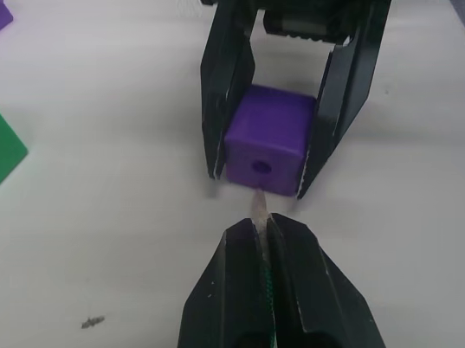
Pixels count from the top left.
Q: Before I do anything, I need to know how wide the purple block near (269,150) is. In centimetres, please. Answer in a sentence.
A: The physical width of the purple block near (269,150) comes out to 3.0cm.
Q: distance camera the purple block near (269,150)
In centimetres, please. Answer in a sentence.
A: The distance from the camera to the purple block near (269,150) comes out to 12.8cm.
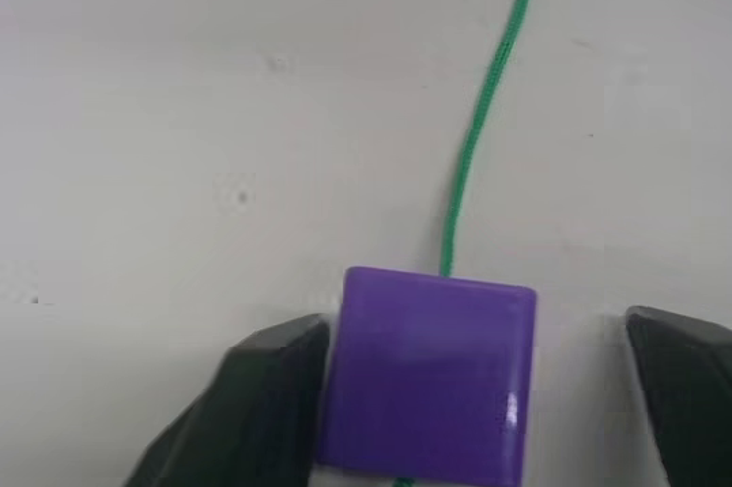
Q: distance camera the purple block near (430,378)
In centimetres, please. Answer in a sentence.
A: The distance from the camera to the purple block near (430,378) comes out to 8.2cm.
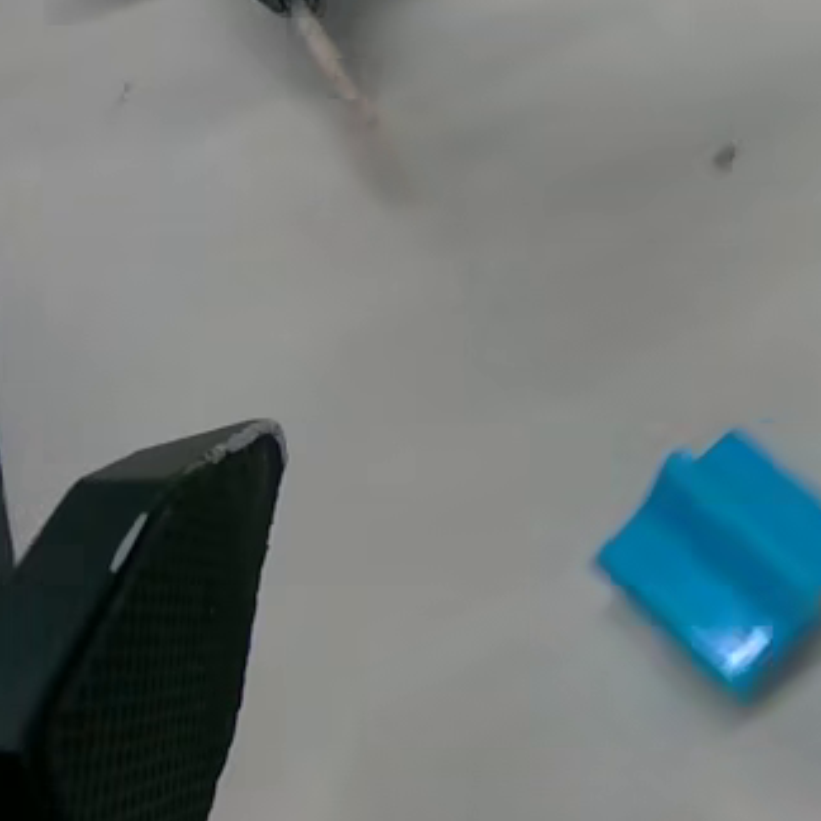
Q: distance camera the block near (738,561)
In centimetres, please. Answer in a sentence.
A: The distance from the camera to the block near (738,561) comes out to 14.9cm.
